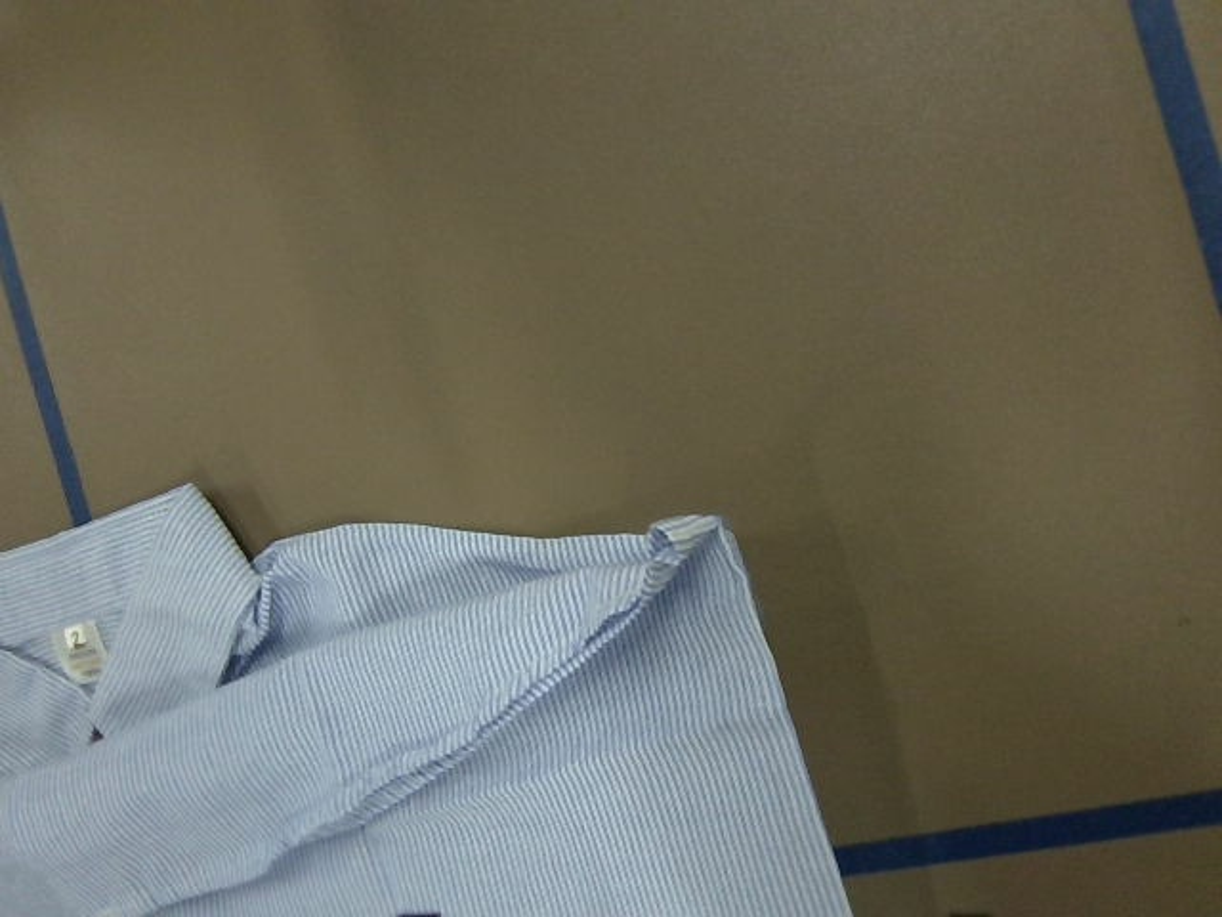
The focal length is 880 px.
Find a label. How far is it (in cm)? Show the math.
Position in the image: (79, 644)
Edges: (72, 624), (91, 682)
Size in pixels = sqrt((91 - 72)**2 + (682 - 624)**2) = 61 px
Actual size ~ 2.4 cm
Depth = focal length * actual size / size in pixels = 880 * 2.4 / 61 = 34.6 cm
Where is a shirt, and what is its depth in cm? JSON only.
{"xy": [371, 721], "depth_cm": 29.5}
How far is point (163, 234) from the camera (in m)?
0.33
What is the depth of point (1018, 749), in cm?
25.3
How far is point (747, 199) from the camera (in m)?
0.26
